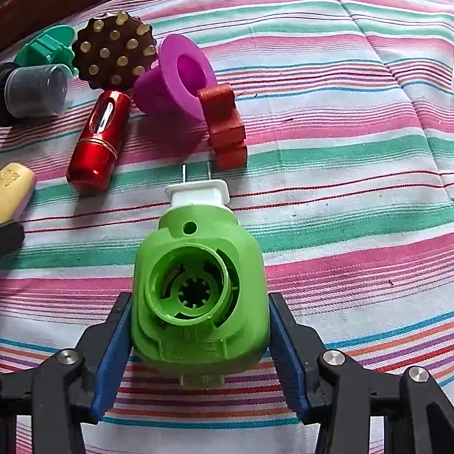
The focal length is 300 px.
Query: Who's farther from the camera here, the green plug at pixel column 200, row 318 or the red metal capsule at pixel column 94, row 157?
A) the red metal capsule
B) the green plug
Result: A
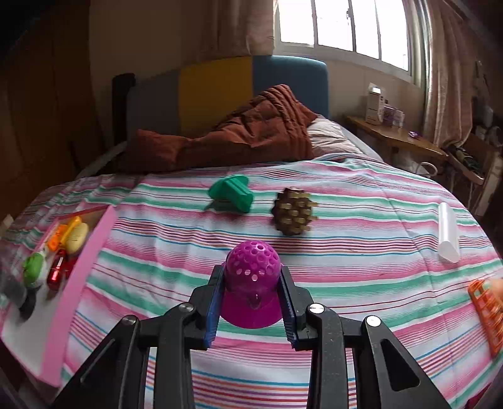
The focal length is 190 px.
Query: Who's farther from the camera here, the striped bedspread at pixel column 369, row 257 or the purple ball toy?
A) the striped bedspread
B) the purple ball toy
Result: A
